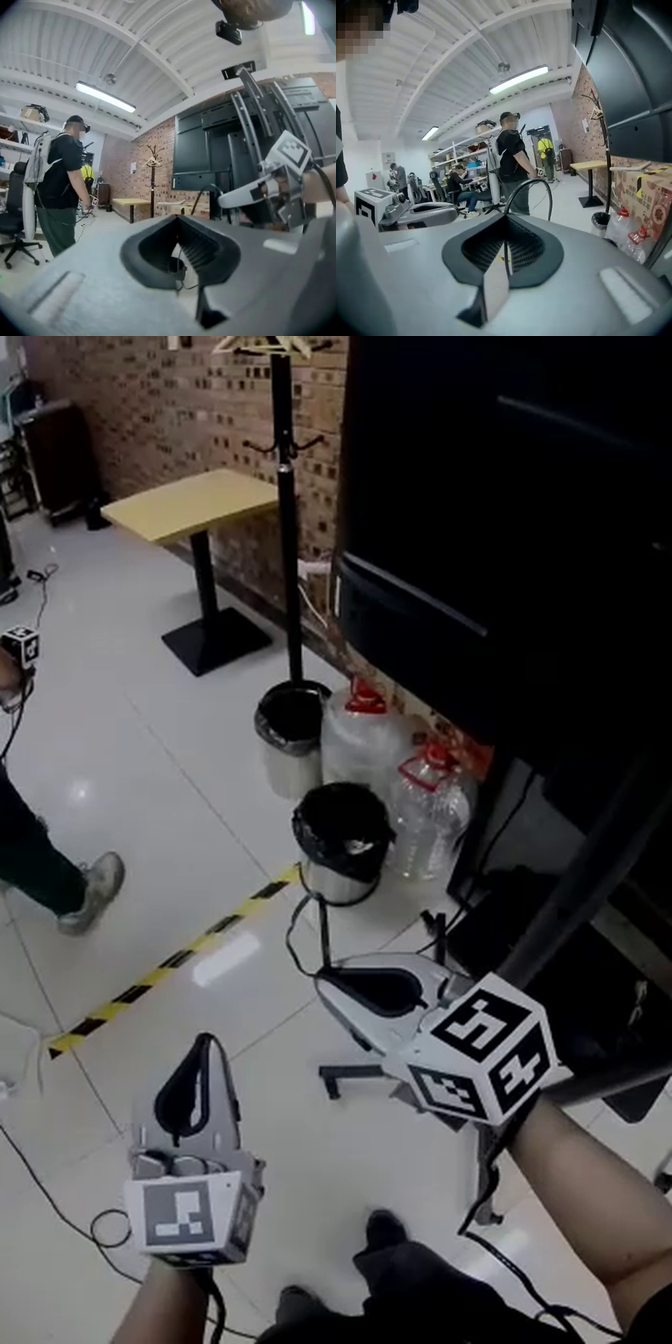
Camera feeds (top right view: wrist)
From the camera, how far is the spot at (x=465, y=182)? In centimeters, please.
Roughly 189 cm from the viewpoint.
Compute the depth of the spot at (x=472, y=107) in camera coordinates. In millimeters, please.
About 2482 mm from the camera.
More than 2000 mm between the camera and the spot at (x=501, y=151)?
no
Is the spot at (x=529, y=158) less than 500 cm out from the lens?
yes
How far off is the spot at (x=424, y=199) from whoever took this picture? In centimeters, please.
That's 218 cm.
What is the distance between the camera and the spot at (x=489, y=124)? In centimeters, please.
The depth is 250 cm.
